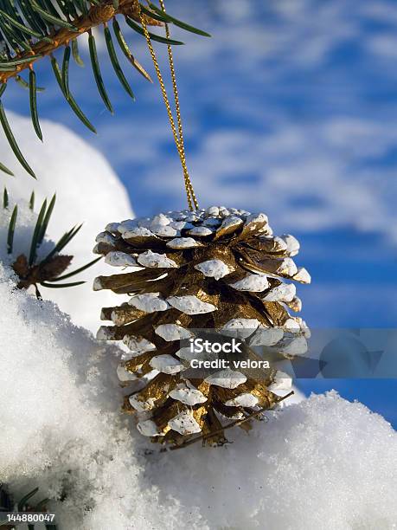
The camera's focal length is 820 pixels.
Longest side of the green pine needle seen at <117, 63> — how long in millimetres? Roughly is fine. 20 mm
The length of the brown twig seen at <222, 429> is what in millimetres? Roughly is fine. 35 mm
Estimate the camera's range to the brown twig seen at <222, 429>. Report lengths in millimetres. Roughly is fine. 194 mm
